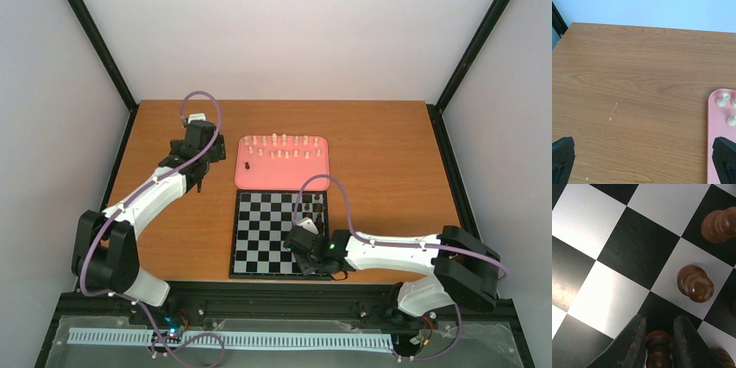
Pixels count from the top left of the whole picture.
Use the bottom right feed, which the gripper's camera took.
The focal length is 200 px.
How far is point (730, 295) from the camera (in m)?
0.103
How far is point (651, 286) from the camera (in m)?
0.102
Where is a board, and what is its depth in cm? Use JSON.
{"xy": [598, 211], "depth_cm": 10.1}
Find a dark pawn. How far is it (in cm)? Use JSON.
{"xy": [660, 364], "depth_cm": 8.0}
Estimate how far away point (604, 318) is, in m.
0.103
